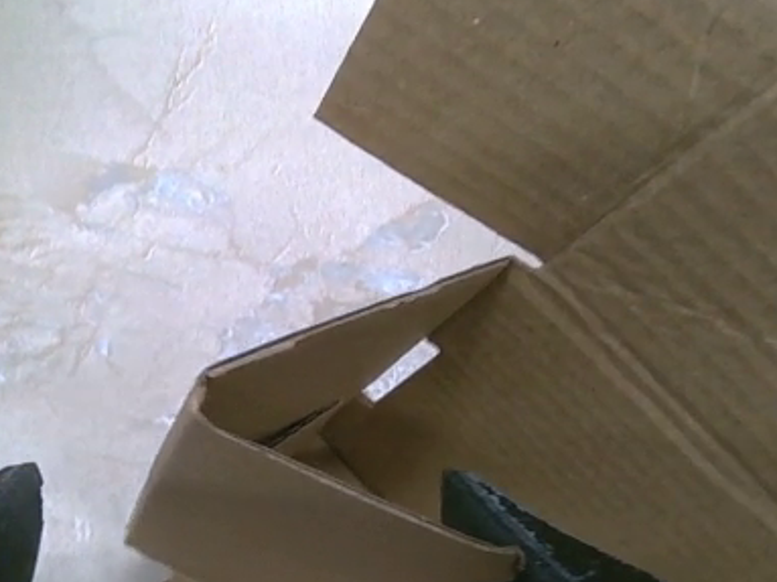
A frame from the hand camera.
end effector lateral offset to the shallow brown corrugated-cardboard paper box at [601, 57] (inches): right by 1.8
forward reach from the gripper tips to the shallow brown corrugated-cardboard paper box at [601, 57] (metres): 0.007
